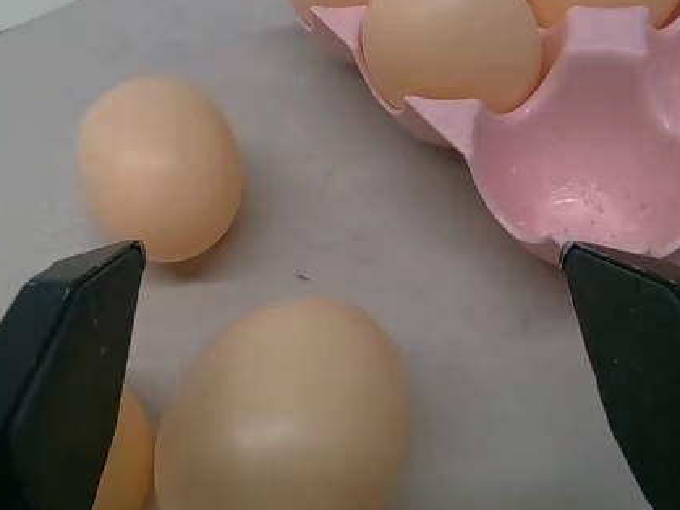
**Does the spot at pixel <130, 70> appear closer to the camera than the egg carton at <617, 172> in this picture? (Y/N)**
N

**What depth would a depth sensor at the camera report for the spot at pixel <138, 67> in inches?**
7.8 in

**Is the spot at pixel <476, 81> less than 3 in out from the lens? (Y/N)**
N

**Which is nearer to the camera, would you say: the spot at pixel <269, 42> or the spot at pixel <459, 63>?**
The spot at pixel <459, 63>

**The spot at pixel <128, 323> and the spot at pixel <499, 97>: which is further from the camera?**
The spot at pixel <499, 97>

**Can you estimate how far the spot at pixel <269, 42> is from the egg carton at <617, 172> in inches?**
4.5 in

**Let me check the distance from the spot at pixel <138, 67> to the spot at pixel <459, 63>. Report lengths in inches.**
4.3 in

